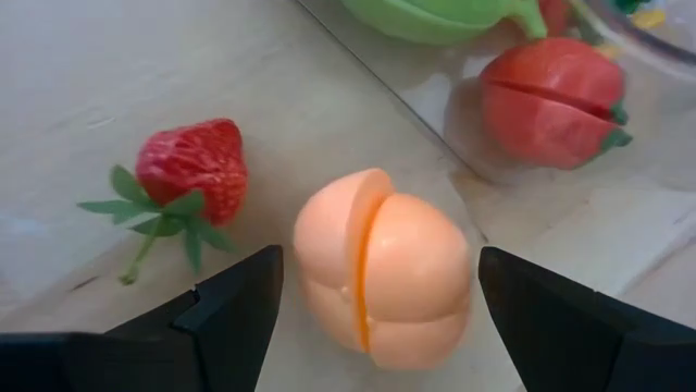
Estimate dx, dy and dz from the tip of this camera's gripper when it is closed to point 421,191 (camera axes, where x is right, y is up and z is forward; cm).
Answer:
(1.8, 2.2, 2.9)

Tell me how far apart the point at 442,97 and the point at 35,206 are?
14.6 centimetres

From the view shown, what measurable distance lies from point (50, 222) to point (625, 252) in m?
0.229

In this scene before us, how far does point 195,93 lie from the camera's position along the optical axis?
0.121m

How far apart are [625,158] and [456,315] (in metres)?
0.131

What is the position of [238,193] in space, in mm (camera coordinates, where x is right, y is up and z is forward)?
(-33, 2, 103)

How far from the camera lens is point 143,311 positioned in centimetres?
11.4

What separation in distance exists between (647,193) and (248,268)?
0.613 feet

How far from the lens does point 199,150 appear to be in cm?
9.7

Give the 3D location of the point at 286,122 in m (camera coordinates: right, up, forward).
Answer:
(-0.023, 0.028, 0.128)

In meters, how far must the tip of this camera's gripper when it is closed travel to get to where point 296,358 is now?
0.050

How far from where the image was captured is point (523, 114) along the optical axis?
116mm

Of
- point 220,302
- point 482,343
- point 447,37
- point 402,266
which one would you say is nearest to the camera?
point 220,302

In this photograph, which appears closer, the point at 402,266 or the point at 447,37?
the point at 402,266

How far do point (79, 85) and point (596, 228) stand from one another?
211 mm

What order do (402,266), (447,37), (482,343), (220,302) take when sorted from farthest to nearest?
(482,343)
(447,37)
(402,266)
(220,302)

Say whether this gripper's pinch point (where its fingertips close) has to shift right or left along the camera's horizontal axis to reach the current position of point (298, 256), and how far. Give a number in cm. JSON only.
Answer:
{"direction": "left", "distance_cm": 2.5}

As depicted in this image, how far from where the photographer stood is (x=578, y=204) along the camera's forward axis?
157 millimetres

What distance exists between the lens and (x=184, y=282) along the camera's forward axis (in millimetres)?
117

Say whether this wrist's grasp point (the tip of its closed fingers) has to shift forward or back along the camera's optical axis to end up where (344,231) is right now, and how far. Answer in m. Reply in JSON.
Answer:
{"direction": "back", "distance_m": 0.019}

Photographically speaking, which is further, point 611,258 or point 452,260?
point 611,258

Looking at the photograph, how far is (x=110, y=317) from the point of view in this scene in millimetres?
112

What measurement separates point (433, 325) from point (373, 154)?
66mm

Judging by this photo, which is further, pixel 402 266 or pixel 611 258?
pixel 611 258

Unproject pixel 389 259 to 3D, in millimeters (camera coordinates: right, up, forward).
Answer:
(10, -16, 91)

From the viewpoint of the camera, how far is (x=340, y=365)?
0.423 ft

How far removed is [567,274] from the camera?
0.505 ft
